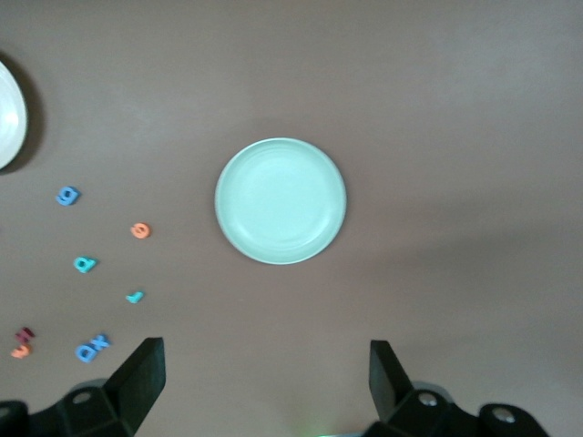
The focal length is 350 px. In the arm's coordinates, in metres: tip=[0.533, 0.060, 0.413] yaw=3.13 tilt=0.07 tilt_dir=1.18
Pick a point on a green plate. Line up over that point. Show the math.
Green plate: pixel (280, 195)
Spot straight below the gripper: (290, 211)
Gap right in the image ≈ -0.016 m
Gap up in the image ≈ 0.026 m
Image right, in the arm's axes = (cos(yaw), sin(yaw)) = (cos(3.13), sin(3.13)) = (-1.000, 0.012)
Image up, in the arm's axes = (-sin(yaw), cos(yaw)) = (-0.012, -1.000)
Move = gap right * image right + gap up * image up = -0.016 * (-1.000, 0.012) + 0.026 * (-0.012, -1.000) = (0.016, -0.026) m
New position = tip + move = (0.533, 0.060) + (0.016, -0.026) = (0.549, 0.034) m
Distance to move = sqrt(0.016^2 + (-0.026)^2) = 0.031 m
Already lined up (within 0.02 m)? 0.031 >= 0.02, so no
